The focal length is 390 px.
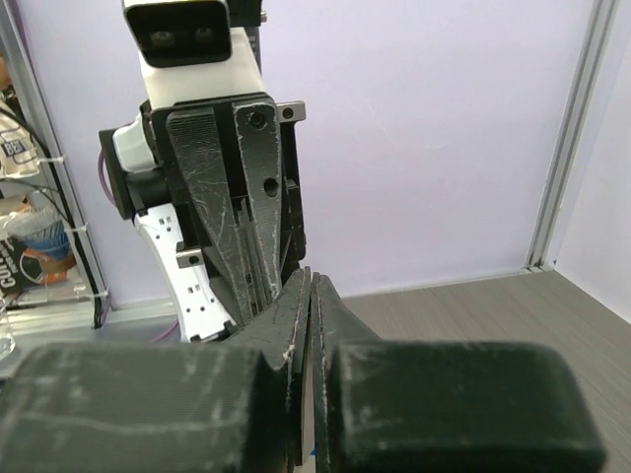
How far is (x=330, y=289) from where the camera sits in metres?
0.124

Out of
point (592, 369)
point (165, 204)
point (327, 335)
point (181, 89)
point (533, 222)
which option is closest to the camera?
point (327, 335)

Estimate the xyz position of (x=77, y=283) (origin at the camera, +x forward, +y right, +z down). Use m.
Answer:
(0.878, -0.550, 0.109)

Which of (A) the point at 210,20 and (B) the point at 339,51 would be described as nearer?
(A) the point at 210,20

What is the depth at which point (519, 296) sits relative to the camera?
32.20 inches

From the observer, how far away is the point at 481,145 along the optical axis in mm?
803

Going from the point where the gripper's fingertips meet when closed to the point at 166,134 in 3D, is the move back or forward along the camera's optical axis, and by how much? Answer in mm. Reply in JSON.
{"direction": "forward", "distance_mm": 33}

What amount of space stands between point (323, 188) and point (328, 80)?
206 mm

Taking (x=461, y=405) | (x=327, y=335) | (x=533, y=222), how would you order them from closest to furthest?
(x=461, y=405)
(x=327, y=335)
(x=533, y=222)

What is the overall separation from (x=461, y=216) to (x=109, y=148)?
0.711m

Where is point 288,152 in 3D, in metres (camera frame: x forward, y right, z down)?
(0.222, -0.016, -0.048)

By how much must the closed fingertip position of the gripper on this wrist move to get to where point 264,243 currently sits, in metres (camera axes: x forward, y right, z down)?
(0.033, -0.022, -0.014)

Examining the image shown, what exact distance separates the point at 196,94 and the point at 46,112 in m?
0.597

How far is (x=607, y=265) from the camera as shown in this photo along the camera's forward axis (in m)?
0.785

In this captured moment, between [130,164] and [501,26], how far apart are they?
67.9 centimetres

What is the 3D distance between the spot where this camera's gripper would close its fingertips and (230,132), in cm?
8.6

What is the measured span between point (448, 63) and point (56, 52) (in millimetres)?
663

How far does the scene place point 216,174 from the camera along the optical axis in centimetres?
18.4

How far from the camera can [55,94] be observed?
0.624 meters

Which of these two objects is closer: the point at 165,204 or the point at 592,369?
the point at 165,204

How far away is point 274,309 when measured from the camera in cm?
10.3

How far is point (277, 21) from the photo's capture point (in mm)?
632

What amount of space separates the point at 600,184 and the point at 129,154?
870 mm

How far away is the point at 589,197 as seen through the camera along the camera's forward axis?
2.673 feet

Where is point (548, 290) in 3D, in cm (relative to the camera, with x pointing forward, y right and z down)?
(83.4, 50.5, 11.8)

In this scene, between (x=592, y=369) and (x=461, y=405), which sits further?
(x=592, y=369)

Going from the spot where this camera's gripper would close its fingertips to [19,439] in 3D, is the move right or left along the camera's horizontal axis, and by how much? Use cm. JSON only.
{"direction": "left", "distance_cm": 2.0}
